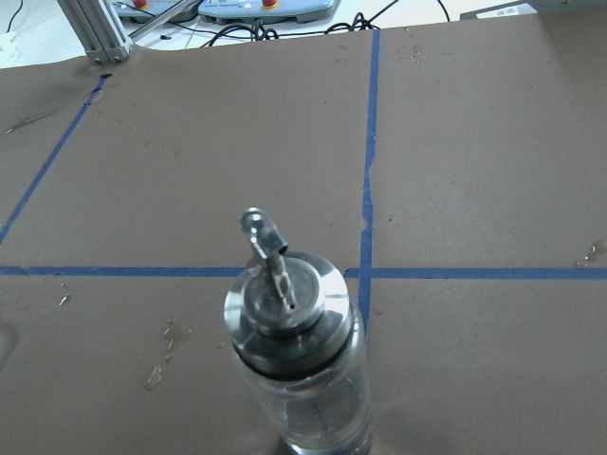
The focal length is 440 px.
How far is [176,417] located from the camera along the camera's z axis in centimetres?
32.2

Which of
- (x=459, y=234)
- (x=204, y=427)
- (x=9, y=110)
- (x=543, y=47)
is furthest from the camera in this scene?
(x=9, y=110)

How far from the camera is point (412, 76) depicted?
536 mm

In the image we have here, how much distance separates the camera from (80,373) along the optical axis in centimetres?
35.7

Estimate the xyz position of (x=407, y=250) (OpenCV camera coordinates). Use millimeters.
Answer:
(89, 21, 380)

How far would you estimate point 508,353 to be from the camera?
0.312 m

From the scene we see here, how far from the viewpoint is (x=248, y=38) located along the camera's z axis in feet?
2.814

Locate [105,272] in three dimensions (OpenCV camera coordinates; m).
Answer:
(-0.191, 0.045, 0.421)

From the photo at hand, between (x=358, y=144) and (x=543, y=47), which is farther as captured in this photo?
(x=543, y=47)

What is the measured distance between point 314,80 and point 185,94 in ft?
0.579

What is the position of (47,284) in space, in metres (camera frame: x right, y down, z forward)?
(-0.247, 0.057, 0.422)

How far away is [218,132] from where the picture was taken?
20.88 inches

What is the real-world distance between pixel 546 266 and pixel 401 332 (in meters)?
0.129

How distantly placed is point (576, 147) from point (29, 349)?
535 mm

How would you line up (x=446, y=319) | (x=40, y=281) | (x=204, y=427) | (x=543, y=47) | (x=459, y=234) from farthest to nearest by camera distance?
(x=543, y=47), (x=40, y=281), (x=459, y=234), (x=446, y=319), (x=204, y=427)

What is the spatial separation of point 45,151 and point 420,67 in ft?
1.606

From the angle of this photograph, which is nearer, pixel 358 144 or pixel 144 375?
pixel 144 375

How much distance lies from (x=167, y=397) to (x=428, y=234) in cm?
25.2

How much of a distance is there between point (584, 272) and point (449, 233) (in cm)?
10.6

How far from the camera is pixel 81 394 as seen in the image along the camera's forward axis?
0.345 meters

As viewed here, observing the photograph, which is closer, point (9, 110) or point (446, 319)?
point (446, 319)

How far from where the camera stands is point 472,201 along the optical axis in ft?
1.318

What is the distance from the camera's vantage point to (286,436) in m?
0.233
